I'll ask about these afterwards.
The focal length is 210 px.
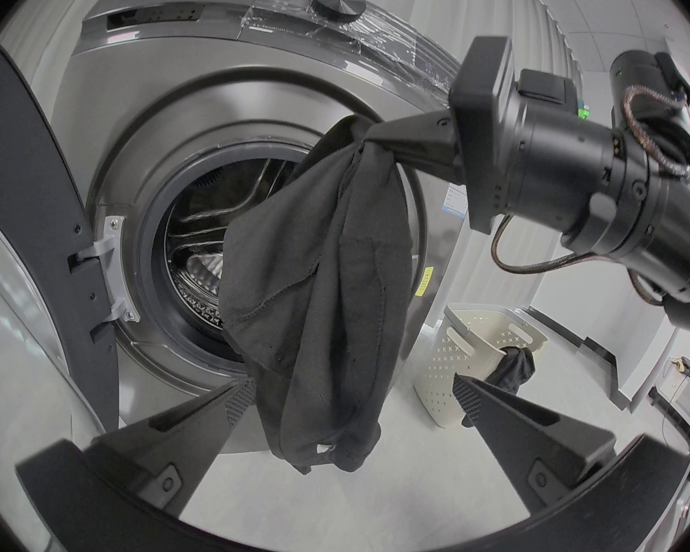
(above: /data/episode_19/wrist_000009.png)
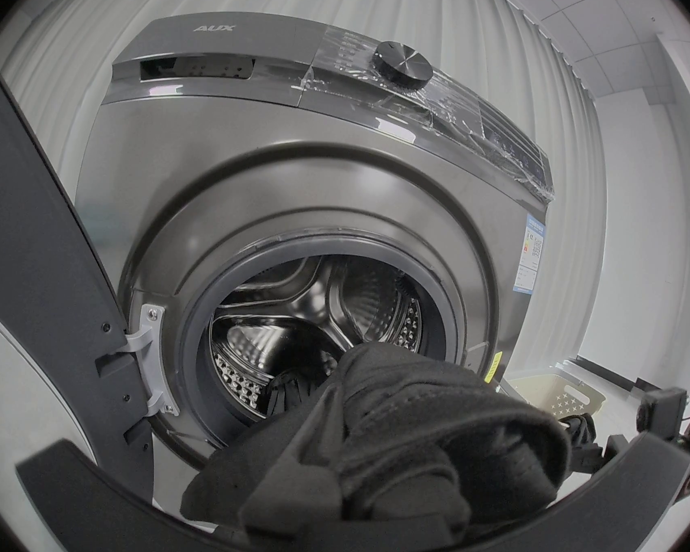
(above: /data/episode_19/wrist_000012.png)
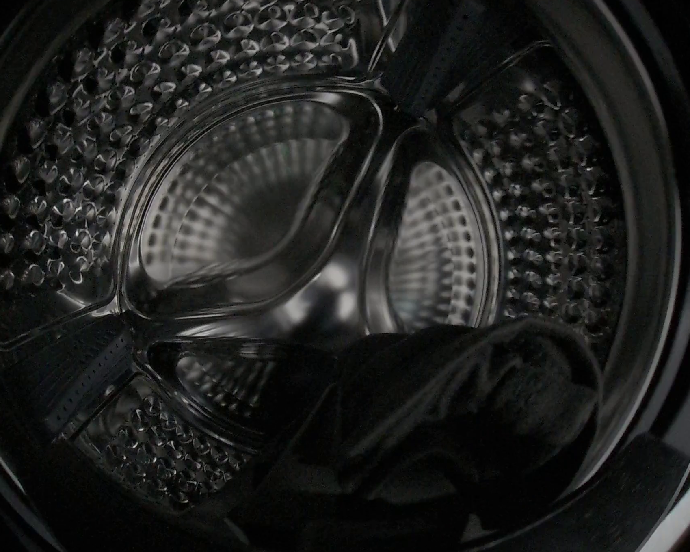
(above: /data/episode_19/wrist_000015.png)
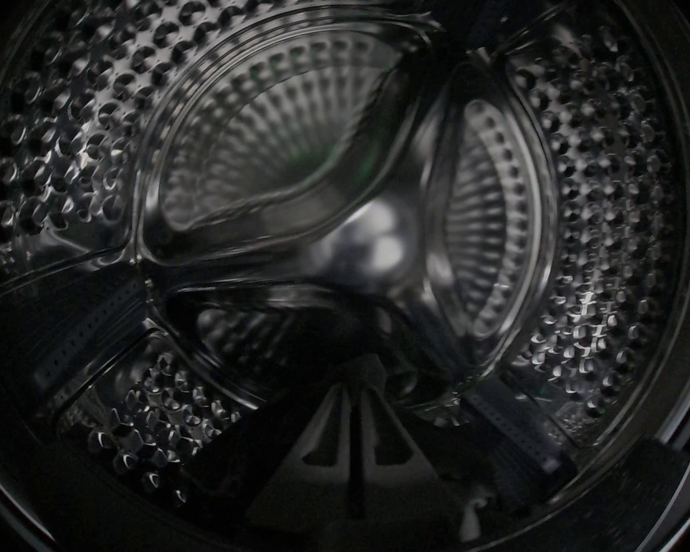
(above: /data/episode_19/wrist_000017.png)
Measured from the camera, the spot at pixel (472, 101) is 16.9 centimetres away.
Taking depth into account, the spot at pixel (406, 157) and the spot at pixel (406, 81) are 9.0 centimetres apart.
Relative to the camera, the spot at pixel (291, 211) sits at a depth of 16.7 centimetres.
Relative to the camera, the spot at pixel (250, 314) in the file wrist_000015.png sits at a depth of 20.3 centimetres.
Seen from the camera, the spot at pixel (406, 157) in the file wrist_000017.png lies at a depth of 15.7 centimetres.
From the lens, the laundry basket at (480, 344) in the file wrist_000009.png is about 46.5 centimetres away.
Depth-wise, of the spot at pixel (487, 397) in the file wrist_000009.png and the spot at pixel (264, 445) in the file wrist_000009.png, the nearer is the spot at pixel (487, 397) in the file wrist_000009.png.
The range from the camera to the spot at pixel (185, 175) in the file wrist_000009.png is 16.2 centimetres.
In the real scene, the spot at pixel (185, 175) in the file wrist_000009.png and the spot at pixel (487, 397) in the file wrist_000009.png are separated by 27.4 centimetres, point to point.
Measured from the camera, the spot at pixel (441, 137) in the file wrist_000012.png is 17.3 centimetres away.
